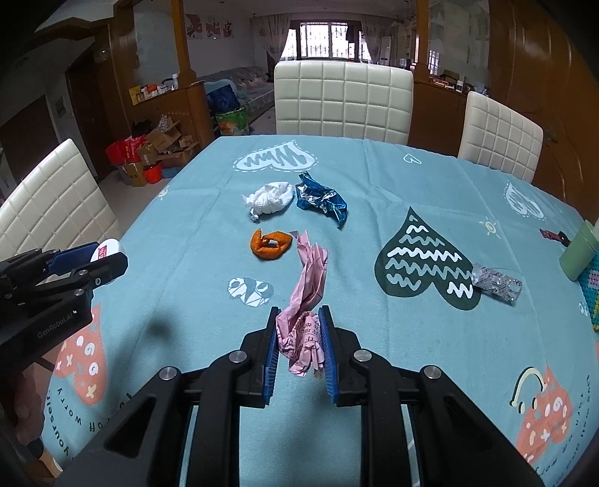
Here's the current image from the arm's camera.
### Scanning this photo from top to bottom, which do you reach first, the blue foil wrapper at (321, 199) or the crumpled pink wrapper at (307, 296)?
the blue foil wrapper

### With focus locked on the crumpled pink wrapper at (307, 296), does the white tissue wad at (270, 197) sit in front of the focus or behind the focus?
behind the focus

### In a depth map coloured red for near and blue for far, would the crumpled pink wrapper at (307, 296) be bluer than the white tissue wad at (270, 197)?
no

